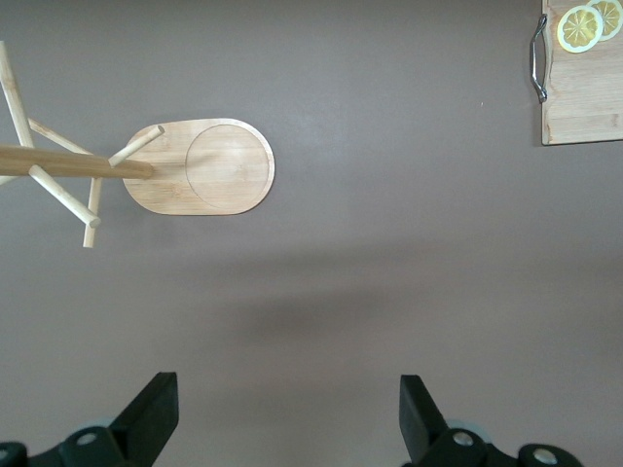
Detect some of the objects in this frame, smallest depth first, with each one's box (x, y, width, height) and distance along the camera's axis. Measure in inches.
1. yellow lemon slice: [557, 6, 47, 48]; 20.1 in
2. wooden tray with handle: [531, 0, 92, 145]; 20.6 in
3. wooden mug tree: [0, 42, 275, 205]; 21.1 in

